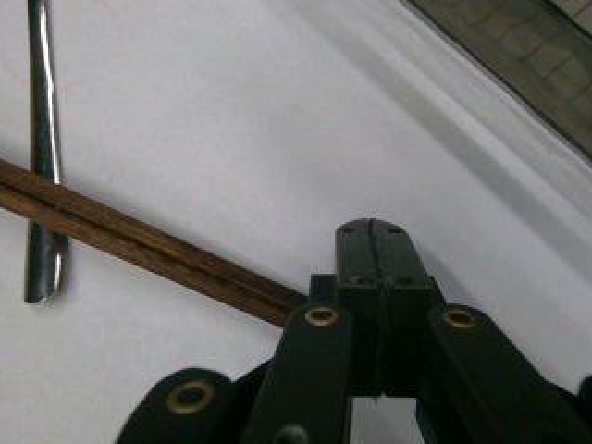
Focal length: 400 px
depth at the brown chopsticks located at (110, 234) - 118 mm.
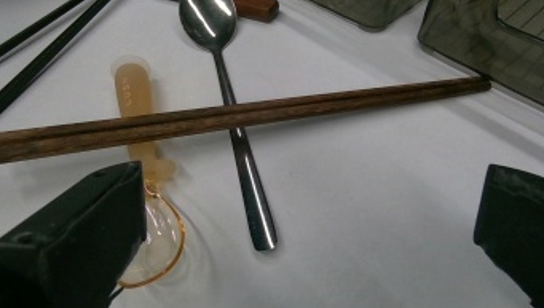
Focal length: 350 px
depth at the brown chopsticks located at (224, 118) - 159 mm.
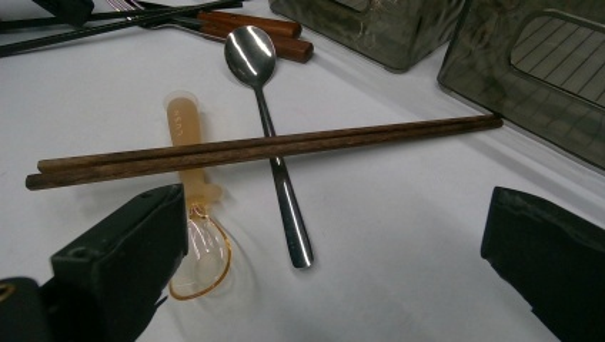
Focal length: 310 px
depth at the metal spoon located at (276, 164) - 170 mm.
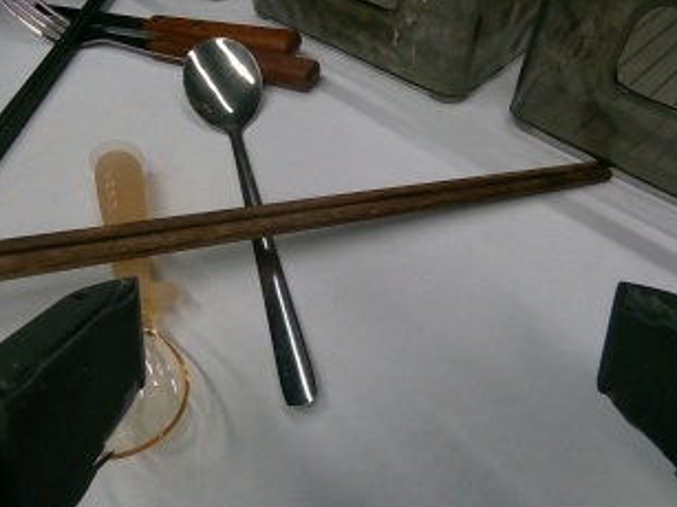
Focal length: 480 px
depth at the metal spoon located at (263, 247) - 170 mm.
